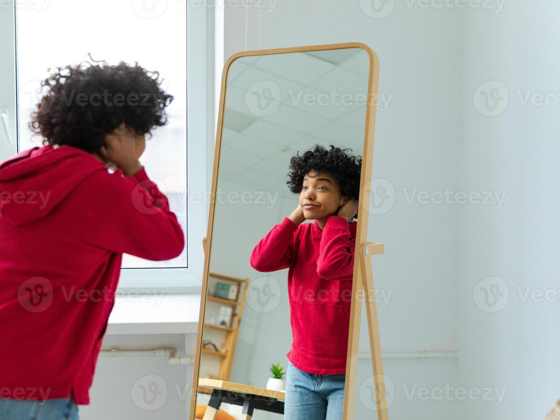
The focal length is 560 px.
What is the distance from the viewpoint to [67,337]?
3.52ft

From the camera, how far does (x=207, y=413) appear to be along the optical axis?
1528 mm

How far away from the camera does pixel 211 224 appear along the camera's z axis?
1.53 metres

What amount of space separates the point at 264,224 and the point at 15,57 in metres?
1.26

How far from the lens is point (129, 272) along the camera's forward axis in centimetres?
212

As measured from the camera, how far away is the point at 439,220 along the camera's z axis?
1.99m

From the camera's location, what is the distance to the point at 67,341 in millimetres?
1072

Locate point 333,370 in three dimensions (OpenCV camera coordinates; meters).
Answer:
(0.13, 0.40, 1.38)

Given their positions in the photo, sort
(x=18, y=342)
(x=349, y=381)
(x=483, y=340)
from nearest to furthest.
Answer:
(x=18, y=342) < (x=349, y=381) < (x=483, y=340)

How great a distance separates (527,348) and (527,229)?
345 mm

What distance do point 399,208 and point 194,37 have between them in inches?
39.7

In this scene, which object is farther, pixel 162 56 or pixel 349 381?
pixel 162 56

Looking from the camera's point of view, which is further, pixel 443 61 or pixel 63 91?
pixel 443 61

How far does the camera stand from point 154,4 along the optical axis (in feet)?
6.98

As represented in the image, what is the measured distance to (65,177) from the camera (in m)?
1.02

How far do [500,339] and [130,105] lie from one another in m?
1.34

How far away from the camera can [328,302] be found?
4.58 ft

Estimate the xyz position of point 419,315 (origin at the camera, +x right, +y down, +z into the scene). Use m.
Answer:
(0.51, 0.38, 2.00)

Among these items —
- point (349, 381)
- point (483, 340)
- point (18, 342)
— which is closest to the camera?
point (18, 342)

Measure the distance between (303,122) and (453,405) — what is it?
1.26 meters

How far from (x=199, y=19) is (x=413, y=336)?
1427mm

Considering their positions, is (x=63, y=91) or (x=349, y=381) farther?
(x=349, y=381)

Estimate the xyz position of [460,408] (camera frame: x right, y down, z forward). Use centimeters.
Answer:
(66, 72, 201)
